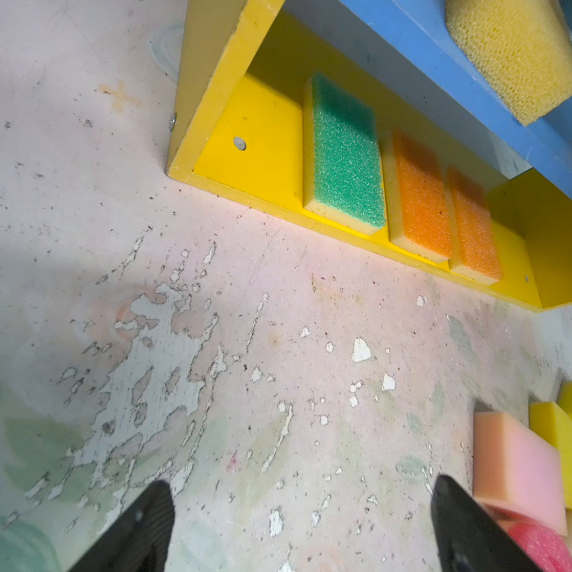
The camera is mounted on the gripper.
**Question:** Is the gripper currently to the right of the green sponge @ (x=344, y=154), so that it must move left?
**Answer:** No.

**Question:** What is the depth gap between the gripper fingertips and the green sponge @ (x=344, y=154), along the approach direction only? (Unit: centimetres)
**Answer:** About 22.9 centimetres.

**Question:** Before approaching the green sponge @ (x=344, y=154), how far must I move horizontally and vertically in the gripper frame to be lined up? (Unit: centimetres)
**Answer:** Right 3.9 centimetres, up 5.7 centimetres.

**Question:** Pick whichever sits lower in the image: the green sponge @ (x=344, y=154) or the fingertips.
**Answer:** The fingertips.

